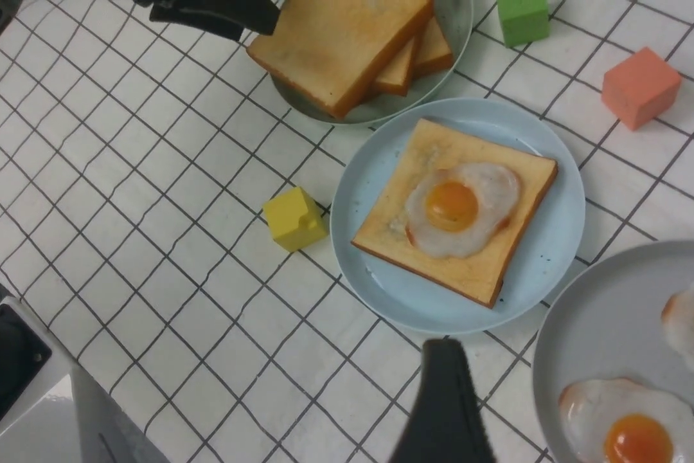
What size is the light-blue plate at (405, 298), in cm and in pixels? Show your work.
True span ~ 18.7 cm
Opposite edges: (332, 236), (583, 195)
Span in the image = sqrt((583 - 332)**2 + (236 - 195)**2) = 254 px
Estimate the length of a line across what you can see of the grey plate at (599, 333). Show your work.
True span ~ 9.0 cm
Opposite edges: (606, 258), (668, 391)
Span in the image = sqrt((668 - 606)**2 + (391 - 258)**2) = 147 px
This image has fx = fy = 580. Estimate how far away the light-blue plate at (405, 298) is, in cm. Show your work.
Distance = focal length * true span / span in the image = 580 * 18.7 / 254 = 42.7 cm
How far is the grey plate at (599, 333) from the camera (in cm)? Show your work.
Distance = focal length * true span / span in the image = 580 * 9.0 / 147 = 35.5 cm
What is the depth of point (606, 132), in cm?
44.0
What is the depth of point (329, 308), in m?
0.458
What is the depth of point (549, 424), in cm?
37.2
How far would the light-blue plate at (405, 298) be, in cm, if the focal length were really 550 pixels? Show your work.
Distance = focal length * true span / span in the image = 550 * 18.7 / 254 = 40.5 cm
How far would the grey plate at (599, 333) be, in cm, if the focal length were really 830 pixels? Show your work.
Distance = focal length * true span / span in the image = 830 * 9.0 / 147 = 50.8 cm
